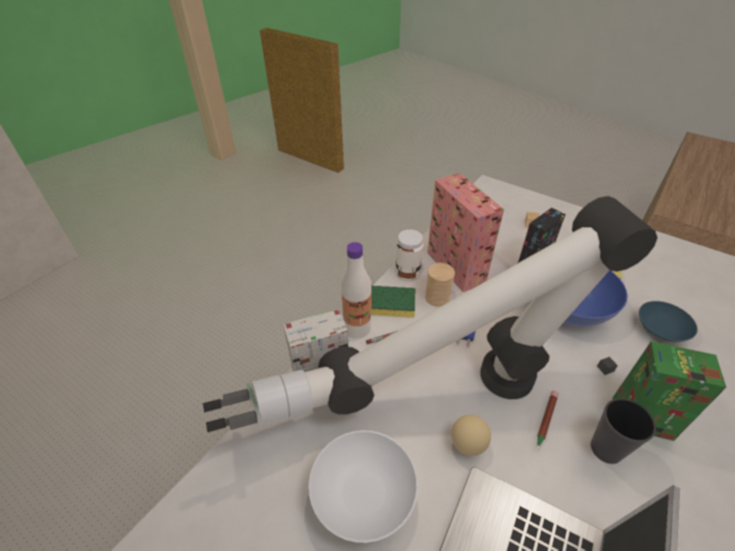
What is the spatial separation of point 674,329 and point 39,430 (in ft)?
7.25

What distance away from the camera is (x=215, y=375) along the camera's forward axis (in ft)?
6.54

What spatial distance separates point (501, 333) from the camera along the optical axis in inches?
32.17

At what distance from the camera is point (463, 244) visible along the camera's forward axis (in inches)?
39.23

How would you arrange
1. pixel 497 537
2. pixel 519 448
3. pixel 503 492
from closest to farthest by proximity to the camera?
pixel 497 537
pixel 503 492
pixel 519 448

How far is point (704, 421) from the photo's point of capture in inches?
32.38

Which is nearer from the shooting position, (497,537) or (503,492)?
(497,537)

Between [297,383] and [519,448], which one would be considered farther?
[519,448]

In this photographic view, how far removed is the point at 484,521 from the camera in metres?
0.69

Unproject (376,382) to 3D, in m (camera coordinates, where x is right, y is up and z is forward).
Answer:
(0.015, -0.180, 0.758)

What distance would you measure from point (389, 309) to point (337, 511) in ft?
1.39

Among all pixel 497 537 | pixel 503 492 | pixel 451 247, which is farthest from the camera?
pixel 451 247

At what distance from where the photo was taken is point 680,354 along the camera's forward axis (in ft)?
2.37

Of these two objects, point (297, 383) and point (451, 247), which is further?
point (451, 247)

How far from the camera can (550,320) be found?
2.453 ft

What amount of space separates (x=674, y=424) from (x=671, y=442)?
52 mm

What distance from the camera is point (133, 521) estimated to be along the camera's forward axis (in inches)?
61.49

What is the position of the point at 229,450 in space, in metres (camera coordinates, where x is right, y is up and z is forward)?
(-0.243, -0.307, 0.790)

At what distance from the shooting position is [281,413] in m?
0.71

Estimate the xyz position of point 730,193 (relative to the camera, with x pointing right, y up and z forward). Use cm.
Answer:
(154.0, 34.9, 190.8)

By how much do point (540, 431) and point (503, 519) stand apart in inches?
6.83

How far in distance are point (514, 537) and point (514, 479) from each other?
0.10m

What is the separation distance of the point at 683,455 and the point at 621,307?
29.5cm
